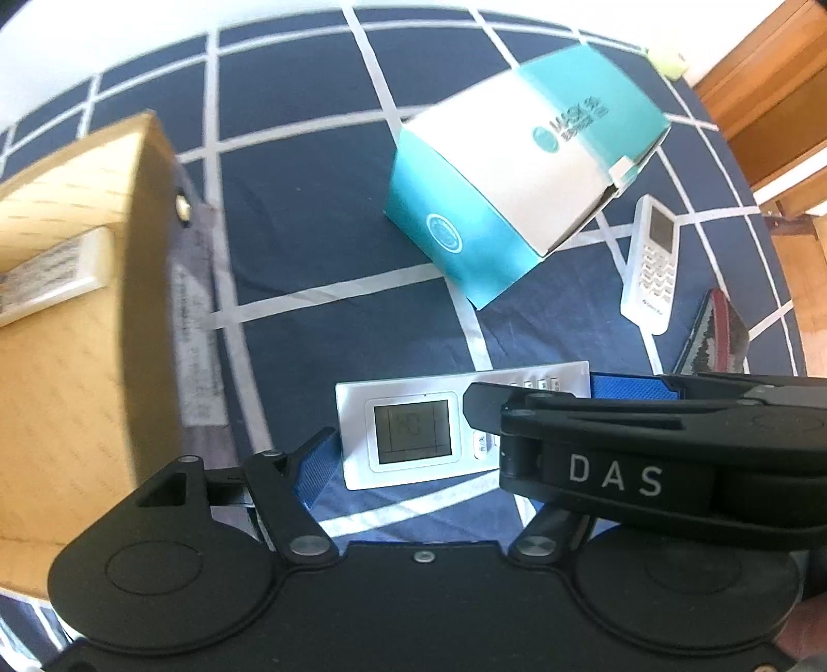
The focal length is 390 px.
(1) Quick check: width of the display at <409, 430>?
(A) 5.3 cm
(B) 2.9 cm
Solution: B
(2) How far is the display at <409, 430> from the cardboard box at <506, 166>?
(A) 28.7 cm
(B) 13.9 cm
(C) 122.1 cm
(D) 59.2 cm
Solution: B
(3) The display at <409, 430> and the cardboard box at <506, 166>: which of them is farther from the lens?
(A) the display
(B) the cardboard box
Solution: B
